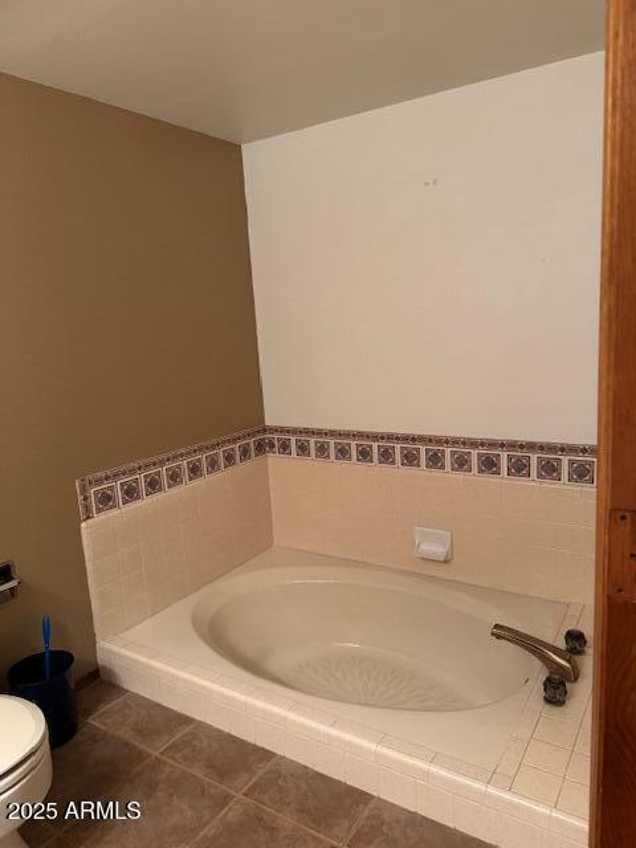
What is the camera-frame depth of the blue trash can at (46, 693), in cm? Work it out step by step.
Edges: (52, 649), (52, 748)
Physical size parallel to the image plane ≈ 30.1 cm
Apparent size = 748 − 649 = 99 px
Focal length ≈ 600 px
Distance from the camera = focal length × physical size ÷ apparent size = 600 × 30.1 ÷ 99 = 182.4 cm
